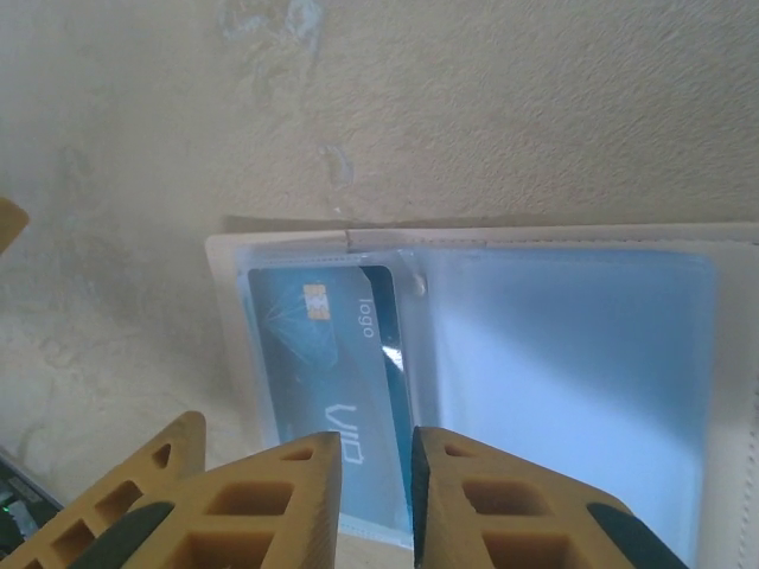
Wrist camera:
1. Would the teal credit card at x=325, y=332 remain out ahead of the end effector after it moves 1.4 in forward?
Yes.
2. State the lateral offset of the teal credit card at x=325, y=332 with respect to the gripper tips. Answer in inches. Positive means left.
+0.7
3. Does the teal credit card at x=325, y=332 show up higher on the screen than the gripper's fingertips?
Yes.
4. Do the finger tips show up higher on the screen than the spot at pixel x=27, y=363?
No.
